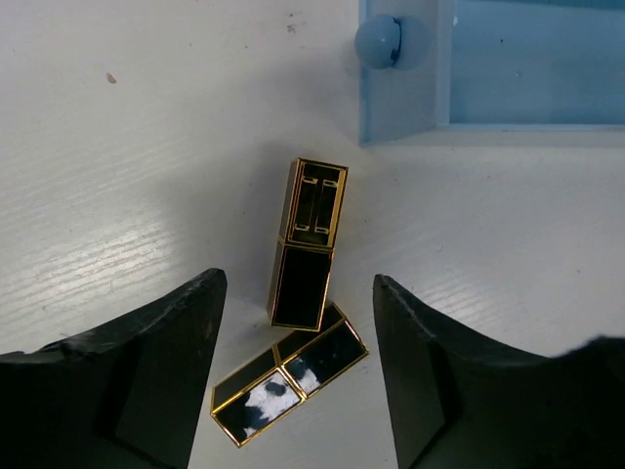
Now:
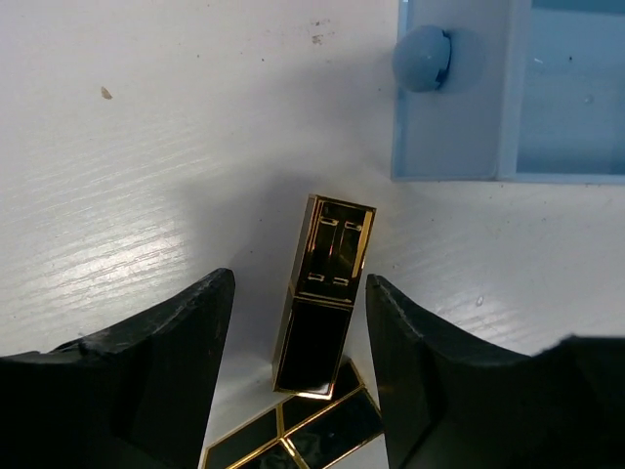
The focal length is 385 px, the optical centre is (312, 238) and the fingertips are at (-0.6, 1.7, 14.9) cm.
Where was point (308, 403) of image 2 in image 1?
[299, 334]
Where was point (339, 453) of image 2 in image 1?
[328, 375]
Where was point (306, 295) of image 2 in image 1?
[293, 243]
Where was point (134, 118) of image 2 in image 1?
[136, 100]
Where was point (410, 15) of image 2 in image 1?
[368, 6]
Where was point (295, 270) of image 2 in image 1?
[283, 225]
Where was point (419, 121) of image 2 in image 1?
[379, 94]
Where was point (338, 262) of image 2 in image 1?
[319, 214]
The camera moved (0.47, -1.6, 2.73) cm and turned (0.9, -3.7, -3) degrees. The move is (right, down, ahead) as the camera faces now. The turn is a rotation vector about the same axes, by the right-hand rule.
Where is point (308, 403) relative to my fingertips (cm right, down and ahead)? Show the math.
Same point in image 1: (299, 334)
Lens distortion: small
With the camera's turn undone = (299, 334) rotated by (-0.9, 3.7, 3) degrees = (319, 340)
Parallax in y = 340 − 403 = -63 px
Pixels from centre = 340 − 238 = 102 px
Depth = (focal length × move down − pixels from centre × move ahead) / parallax = (385 × (-1.6) − 102 × 2.73) / (-63) = (-616 − 278.46) / (-63) = -894.46 / (-63) = 14.2 cm
Right of the camera = (x − centre x) × depth / focal length = (308 − 312) × 14.2 / 385 = -0.1 cm
Down from the camera = (y − centre y) × depth / focal length = (403 − 238) × 14.2 / 385 = 6.1 cm
From the fingertips = (right, down, depth) − fingertips = (-0.1, 6.1, 14.2) − (-0.6, 1.7, 14.9) = (0.5, 4.4, -0.7) cm
If I closed now, would that point be between the fingertips? no
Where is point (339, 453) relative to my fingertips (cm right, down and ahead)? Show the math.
Same point in image 1: (328, 375)
Lens distortion: small
With the camera's turn undone = (328, 375) rotated by (-0.9, 3.7, 3) degrees = (346, 384)
Parallax in y = 384 − 453 = -69 px
Pixels from centre = 384 − 238 = 146 px
Depth = (focal length × move down − pixels from centre × move ahead) / parallax = (385 × (-1.6) − 146 × 2.73) / (-69) = (-616 − 398.58) / (-69) = -1014.58 / (-69) = 14.7 cm
Right of the camera = (x − centre x) × depth / focal length = (339 − 312) × 14.7 / 385 = 1.0 cm
Down from the camera = (y − centre y) × depth / focal length = (453 − 238) × 14.7 / 385 = 8.2 cm
From the fingertips = (right, down, depth) − fingertips = (1.0, 8.2, 14.7) − (-0.6, 1.7, 14.9) = (1.6, 6.5, -0.2) cm
If I closed now, would that point be between the fingertips? no
